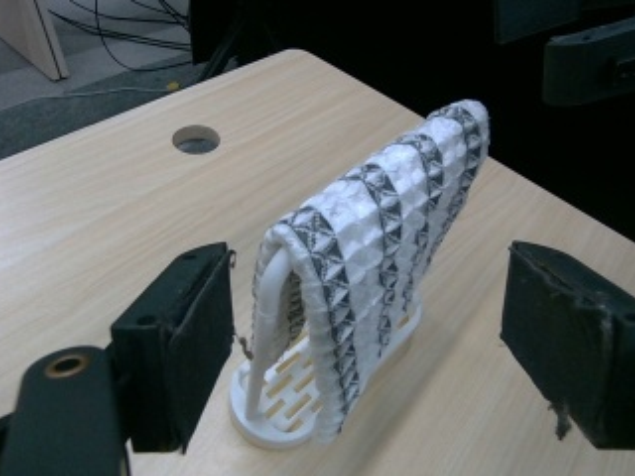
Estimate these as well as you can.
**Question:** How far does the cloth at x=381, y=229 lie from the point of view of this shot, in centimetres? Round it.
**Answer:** 16cm

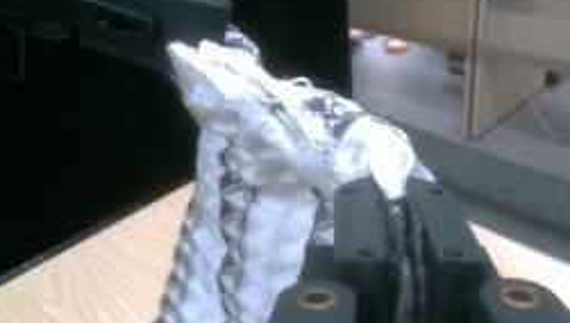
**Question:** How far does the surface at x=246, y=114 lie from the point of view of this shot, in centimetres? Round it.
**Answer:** 12cm

